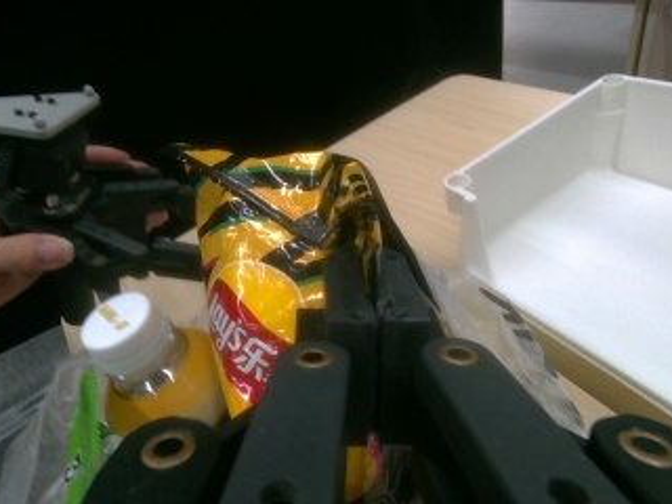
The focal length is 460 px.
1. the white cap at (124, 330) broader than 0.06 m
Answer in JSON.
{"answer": false}
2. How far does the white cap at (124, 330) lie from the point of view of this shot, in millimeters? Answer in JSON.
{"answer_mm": 167}
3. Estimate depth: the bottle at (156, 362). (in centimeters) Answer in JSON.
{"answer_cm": 17.7}
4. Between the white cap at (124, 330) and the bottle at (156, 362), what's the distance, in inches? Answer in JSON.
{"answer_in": 0.7}
